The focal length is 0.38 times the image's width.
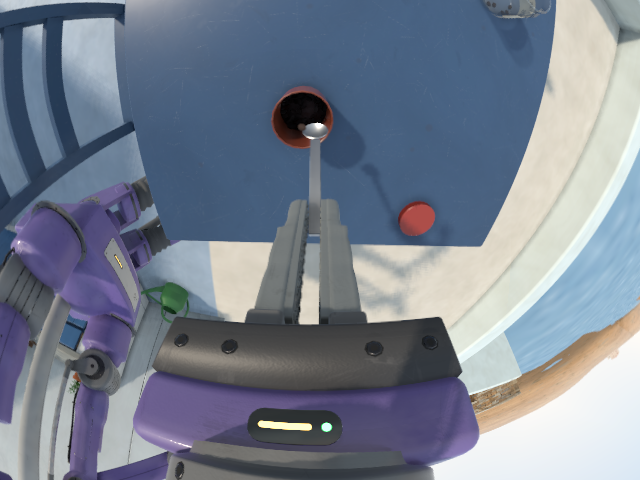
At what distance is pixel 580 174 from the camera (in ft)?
3.331

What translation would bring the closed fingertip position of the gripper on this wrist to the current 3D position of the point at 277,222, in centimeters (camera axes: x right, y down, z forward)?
(-7.1, -1.0, 25.4)

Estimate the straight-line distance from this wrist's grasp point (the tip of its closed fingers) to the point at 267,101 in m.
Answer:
0.217

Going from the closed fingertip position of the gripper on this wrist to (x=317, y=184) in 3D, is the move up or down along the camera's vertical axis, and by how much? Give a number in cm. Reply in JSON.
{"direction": "up", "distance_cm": 2.2}

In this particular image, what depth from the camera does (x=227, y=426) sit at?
0.037 meters

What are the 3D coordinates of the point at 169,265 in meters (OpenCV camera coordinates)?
(-1.082, 0.183, 1.516)

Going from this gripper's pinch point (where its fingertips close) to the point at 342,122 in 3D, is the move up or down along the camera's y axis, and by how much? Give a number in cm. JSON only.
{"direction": "up", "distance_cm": 14.4}

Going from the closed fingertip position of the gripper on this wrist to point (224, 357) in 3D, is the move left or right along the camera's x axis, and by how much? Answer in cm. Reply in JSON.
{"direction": "left", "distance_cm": 2.0}

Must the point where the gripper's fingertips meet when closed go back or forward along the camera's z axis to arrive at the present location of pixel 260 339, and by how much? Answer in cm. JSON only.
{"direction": "back", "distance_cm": 10.8}

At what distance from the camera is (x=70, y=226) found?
0.937 ft

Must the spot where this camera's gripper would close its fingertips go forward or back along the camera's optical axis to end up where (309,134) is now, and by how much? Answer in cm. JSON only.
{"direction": "forward", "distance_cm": 4.6}

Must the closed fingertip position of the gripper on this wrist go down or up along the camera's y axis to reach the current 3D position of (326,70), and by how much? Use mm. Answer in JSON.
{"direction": "up", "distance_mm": 201}

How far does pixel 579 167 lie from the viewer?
1.018 m

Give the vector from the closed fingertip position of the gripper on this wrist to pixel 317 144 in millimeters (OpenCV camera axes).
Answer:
(2, -63, 34)

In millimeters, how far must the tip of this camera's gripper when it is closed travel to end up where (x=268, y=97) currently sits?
218

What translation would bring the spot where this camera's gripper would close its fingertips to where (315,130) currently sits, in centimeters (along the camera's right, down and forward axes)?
(-0.1, -8.4, 4.8)

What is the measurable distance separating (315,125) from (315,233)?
117 mm

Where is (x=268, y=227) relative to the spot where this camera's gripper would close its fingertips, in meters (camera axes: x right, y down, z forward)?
(-0.088, -0.002, 0.260)
